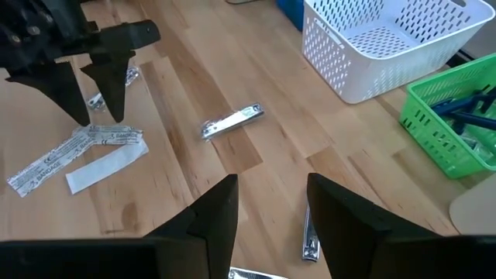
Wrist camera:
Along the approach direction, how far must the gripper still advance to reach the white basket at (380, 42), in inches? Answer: 12.8 inches
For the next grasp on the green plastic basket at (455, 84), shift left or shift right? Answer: Right
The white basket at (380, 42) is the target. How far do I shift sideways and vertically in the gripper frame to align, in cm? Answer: 19.0 centimetres to the right; 6.1 centimetres up
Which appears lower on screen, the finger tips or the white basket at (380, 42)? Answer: The finger tips
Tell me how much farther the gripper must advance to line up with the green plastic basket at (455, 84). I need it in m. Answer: 0.216 metres
